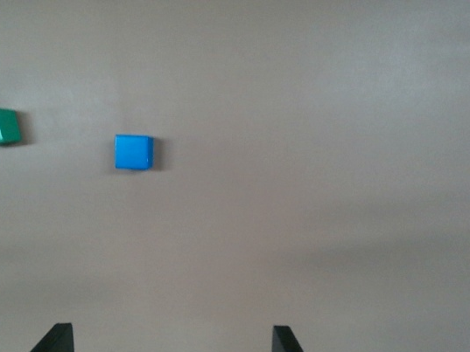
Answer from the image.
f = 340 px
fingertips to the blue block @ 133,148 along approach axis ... 0.347m
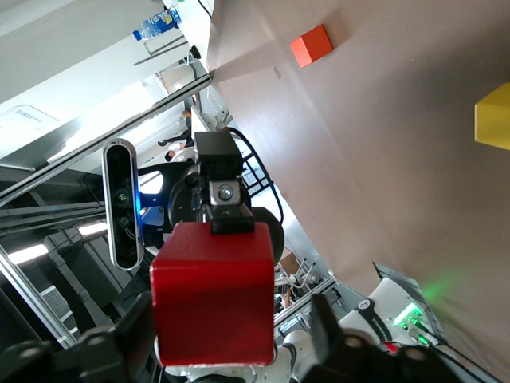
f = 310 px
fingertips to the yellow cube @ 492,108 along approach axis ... 0.160m
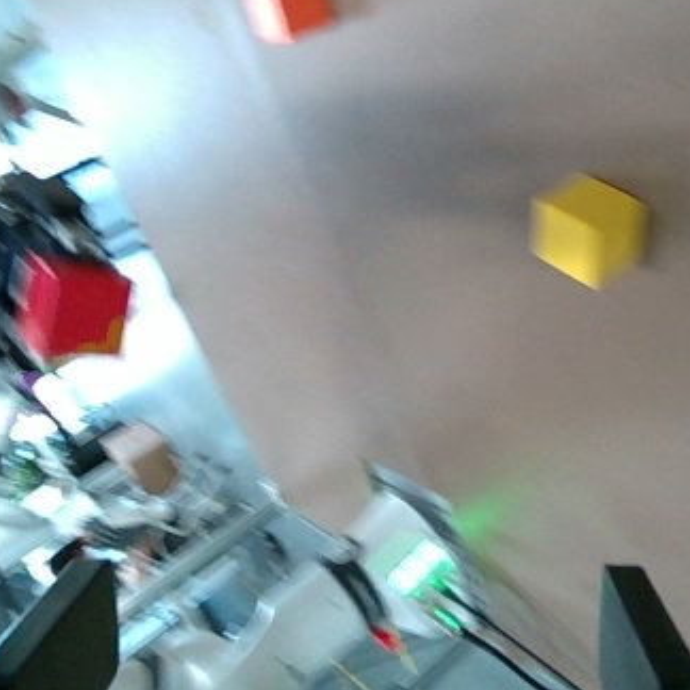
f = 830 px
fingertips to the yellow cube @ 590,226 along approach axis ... 0.373m
